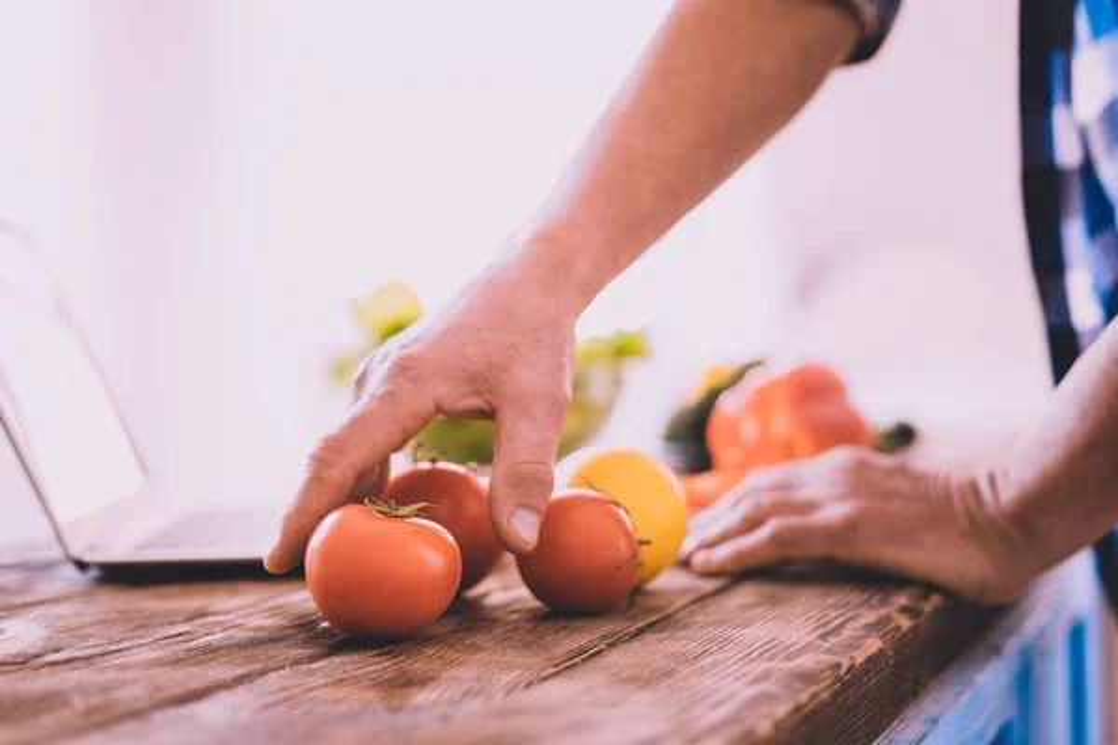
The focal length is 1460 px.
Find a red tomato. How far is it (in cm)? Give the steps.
Position in the image: (381, 572)
Opposite edges: (306, 561), (457, 583)
Span in the image = √((457 - 306)² + (583 - 561)²) = 153 px
True span ≈ 7.1 cm
Depth = focal length · true span / span in the image = 1460 · 7.1 / 153 = 67.8 cm
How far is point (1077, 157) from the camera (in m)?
0.927
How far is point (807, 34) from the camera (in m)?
0.860
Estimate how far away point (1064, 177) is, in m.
0.930
